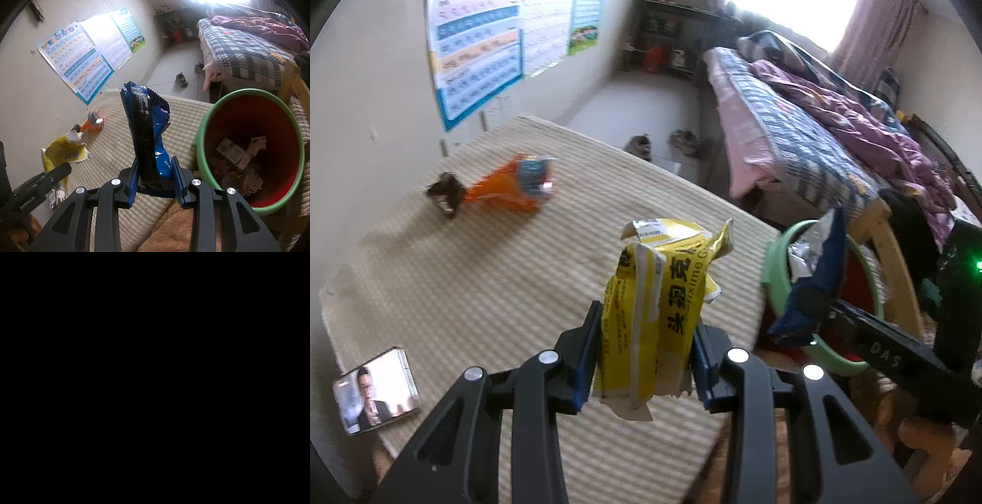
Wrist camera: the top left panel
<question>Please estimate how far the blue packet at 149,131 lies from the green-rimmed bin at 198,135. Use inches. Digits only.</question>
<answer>5.8</answer>
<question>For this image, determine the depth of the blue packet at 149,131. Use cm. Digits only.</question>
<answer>9.5</answer>
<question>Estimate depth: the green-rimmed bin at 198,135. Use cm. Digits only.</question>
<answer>21.5</answer>
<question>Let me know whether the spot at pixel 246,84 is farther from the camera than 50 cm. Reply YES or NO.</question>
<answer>NO</answer>
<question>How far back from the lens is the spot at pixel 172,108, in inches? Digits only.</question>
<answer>11.8</answer>
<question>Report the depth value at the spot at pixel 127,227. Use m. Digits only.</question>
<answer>0.175</answer>
